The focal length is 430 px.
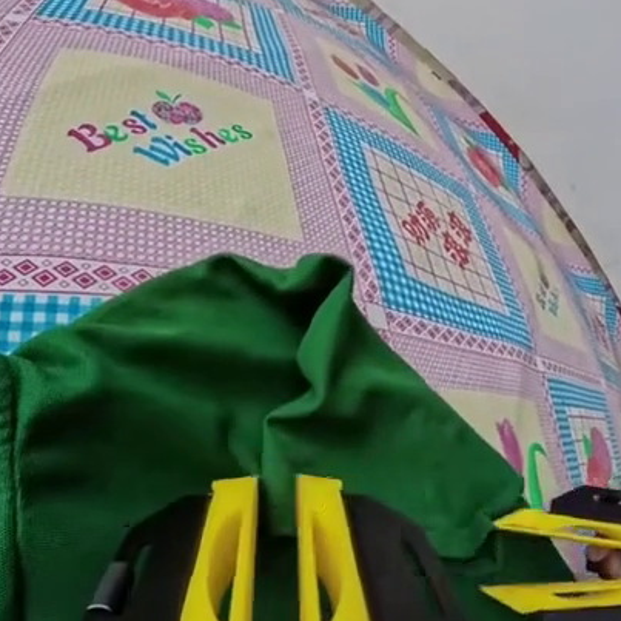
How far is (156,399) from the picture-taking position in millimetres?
152

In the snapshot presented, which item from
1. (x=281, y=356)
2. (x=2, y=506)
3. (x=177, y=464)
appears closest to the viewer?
(x=2, y=506)

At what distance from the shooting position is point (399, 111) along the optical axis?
609 millimetres

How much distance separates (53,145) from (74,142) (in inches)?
0.52

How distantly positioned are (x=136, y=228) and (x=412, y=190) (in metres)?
0.32

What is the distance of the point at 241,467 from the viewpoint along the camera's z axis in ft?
0.55

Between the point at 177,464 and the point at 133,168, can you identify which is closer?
the point at 177,464

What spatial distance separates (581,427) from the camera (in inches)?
19.31

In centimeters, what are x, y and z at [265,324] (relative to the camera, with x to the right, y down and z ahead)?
(-2.2, 0.6, 21.7)

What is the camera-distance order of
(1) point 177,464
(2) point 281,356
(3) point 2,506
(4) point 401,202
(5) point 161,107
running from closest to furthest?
(3) point 2,506 → (1) point 177,464 → (2) point 281,356 → (5) point 161,107 → (4) point 401,202

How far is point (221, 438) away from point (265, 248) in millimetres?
137

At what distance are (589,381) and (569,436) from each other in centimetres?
19.8

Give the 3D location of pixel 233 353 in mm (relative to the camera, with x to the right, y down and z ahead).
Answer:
(-33, 17, 185)

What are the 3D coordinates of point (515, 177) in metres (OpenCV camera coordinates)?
(0.413, -0.302, 0.872)

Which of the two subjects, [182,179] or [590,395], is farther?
[590,395]

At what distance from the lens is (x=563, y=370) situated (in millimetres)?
524

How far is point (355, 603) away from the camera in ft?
0.23

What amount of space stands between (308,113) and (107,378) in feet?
1.18

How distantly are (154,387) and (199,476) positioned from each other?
0.04 m

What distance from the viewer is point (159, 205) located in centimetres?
24.3

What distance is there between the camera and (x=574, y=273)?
86.7 cm

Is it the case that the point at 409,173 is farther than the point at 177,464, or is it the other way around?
the point at 409,173

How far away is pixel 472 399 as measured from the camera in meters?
0.33
